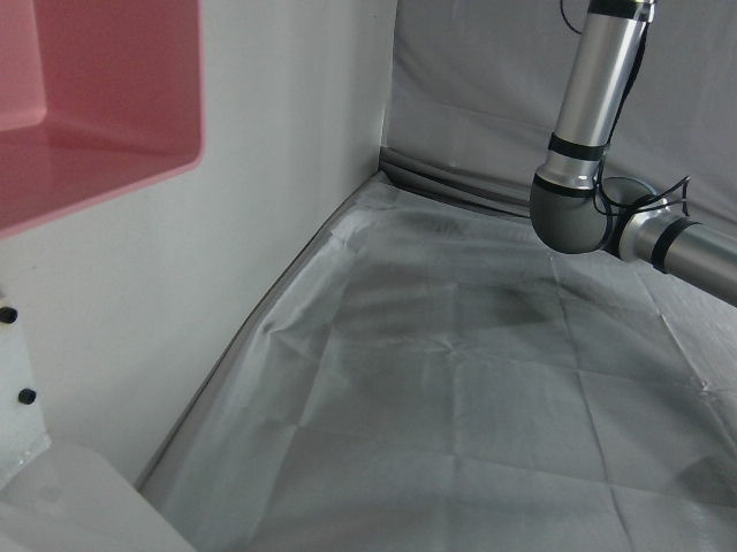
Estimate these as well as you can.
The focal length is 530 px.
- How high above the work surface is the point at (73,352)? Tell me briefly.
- The point at (73,352) is 0.0 cm above the work surface.
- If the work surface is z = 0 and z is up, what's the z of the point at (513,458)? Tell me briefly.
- Relative to the work surface, the height of the point at (513,458) is 36.3 cm.
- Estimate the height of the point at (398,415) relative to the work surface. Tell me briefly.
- Relative to the work surface, the height of the point at (398,415) is 22.3 cm.
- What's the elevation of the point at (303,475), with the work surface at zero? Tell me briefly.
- Relative to the work surface, the height of the point at (303,475) is 14.6 cm.
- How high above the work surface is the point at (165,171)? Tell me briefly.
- The point at (165,171) is 10.5 cm above the work surface.
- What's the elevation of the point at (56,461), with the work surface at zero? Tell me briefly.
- Measured up from the work surface, the point at (56,461) is at 3.0 cm.
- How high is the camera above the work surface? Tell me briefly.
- The camera is 26.7 cm above the work surface.
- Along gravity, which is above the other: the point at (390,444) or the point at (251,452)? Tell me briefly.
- Of the point at (390,444) and the point at (251,452), the point at (390,444) is higher.
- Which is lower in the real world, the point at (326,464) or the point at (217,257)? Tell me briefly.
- Of the point at (326,464) and the point at (217,257), the point at (217,257) is lower.
